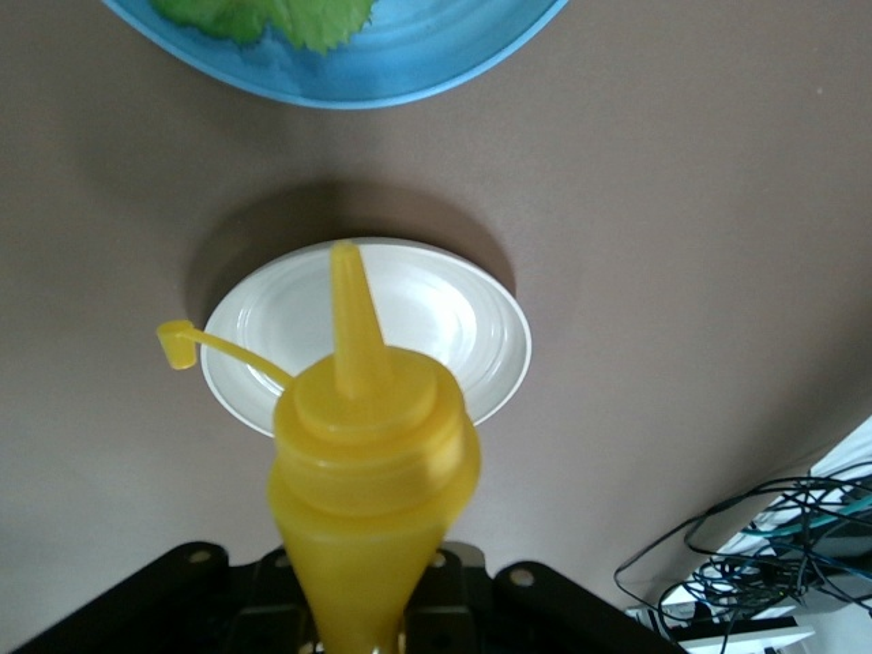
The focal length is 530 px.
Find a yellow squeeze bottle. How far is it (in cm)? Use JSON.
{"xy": [374, 476], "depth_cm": 9.0}
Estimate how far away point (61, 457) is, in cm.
40.8
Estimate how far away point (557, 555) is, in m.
0.700
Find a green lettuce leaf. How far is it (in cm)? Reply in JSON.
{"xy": [316, 26], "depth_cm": 17.3}
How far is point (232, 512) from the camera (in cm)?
50.7
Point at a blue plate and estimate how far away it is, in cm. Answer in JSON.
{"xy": [418, 48], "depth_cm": 20.6}
